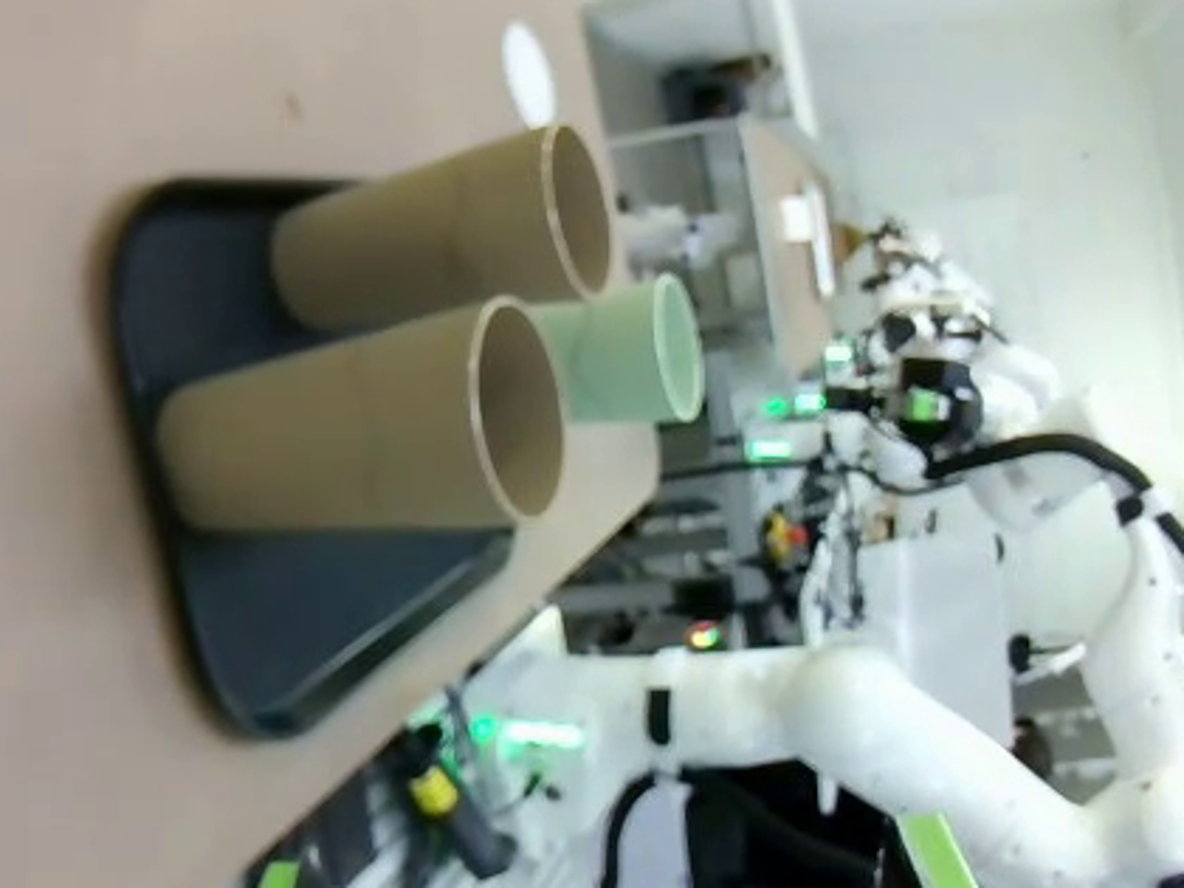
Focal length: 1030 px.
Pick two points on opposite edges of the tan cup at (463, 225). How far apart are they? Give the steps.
Real span ≈ 17.2 cm
Edges: (270, 251), (608, 206)
Apparent span = √((608 - 270)² + (251 - 206)²) = 341 px
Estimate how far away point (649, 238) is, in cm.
222.0
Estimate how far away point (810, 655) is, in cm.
91.1
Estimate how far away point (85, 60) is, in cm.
39.2
